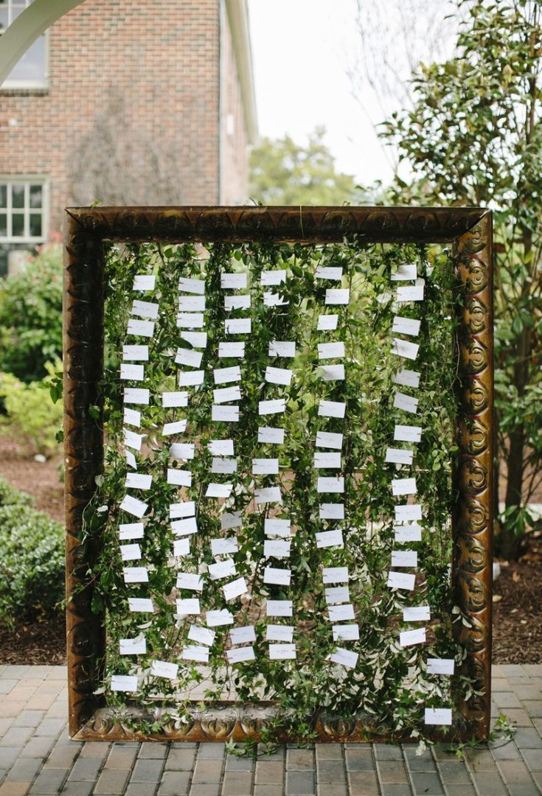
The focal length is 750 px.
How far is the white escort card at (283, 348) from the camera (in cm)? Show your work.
Edges: (268, 349), (295, 349)
Real size ≈ 10.9 cm
Apparent size = 295 - 268 = 27 px
Distance from the camera = focal length * real size / apparent size = 750 * 10.9 / 27 = 302.8 cm
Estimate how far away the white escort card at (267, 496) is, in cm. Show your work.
Edges: (254, 497), (281, 495)
Real size ≈ 11.3 cm
Apparent size = sqrt((281 - 254)^2 + (497 - 495)^2) = 27 px
Distance from the camera = focal length * real size / apparent size = 750 * 11.3 / 27 = 313.9 cm
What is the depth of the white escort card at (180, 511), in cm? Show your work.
Edges: (169, 511), (195, 508)
Real size ≈ 10.9 cm
Apparent size = sqrt((195 - 169)^2 + (511 - 508)^2) = 26 px
Distance from the camera = focal length * real size / apparent size = 750 * 10.9 / 26 = 314.4 cm
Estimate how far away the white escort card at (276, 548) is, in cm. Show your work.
Edges: (263, 549), (290, 549)
Real size ≈ 11.1 cm
Apparent size = 290 - 263 = 27 px
Distance from the camera = focal length * real size / apparent size = 750 * 11.1 / 27 = 308.3 cm
